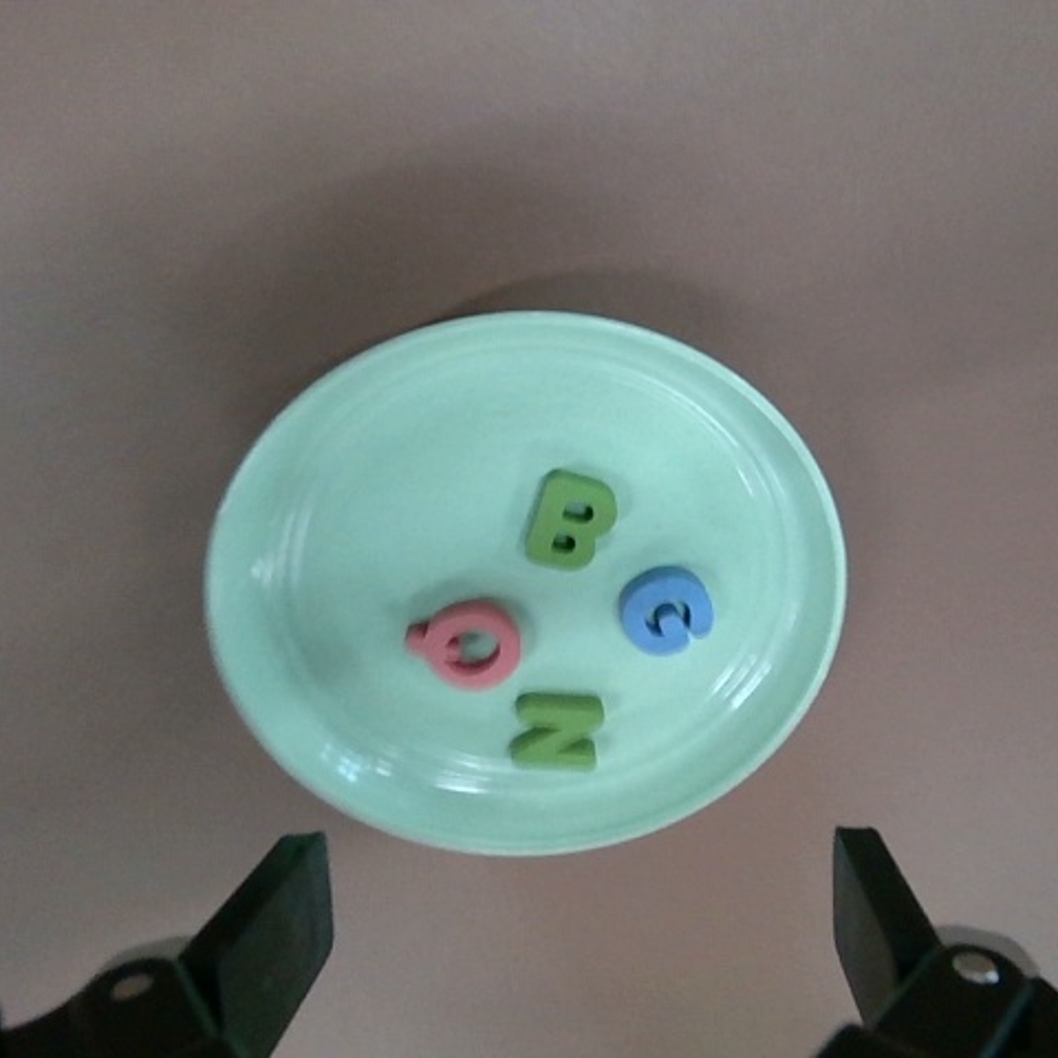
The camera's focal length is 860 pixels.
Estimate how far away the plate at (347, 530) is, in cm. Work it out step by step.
True size ≈ 19.5 cm
Edges: (206, 585), (845, 585)
Apparent size = 845 - 206 = 639 px
Depth = focal length * true size / apparent size = 860 * 19.5 / 639 = 26.2 cm
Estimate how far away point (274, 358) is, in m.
0.25
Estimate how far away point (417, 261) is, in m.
0.24
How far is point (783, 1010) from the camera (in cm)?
41.7
